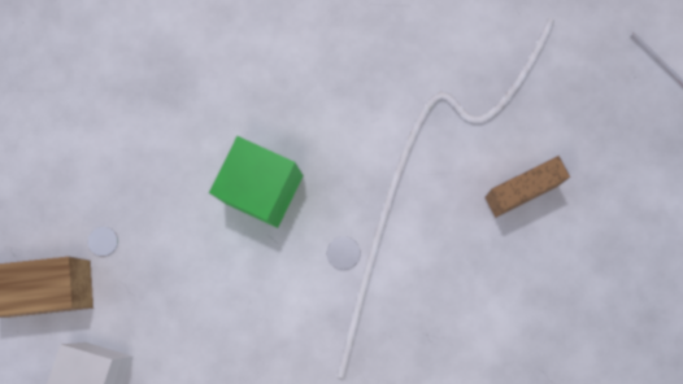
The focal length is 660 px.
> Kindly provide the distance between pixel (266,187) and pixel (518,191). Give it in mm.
178
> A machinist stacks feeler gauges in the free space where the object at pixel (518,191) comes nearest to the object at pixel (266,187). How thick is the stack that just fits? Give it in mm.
140
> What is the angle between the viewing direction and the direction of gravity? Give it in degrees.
11
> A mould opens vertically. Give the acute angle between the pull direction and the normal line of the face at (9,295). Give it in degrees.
0
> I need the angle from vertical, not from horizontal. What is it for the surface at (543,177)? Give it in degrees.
90
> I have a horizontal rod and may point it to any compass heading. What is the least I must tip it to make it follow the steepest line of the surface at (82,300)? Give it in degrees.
90
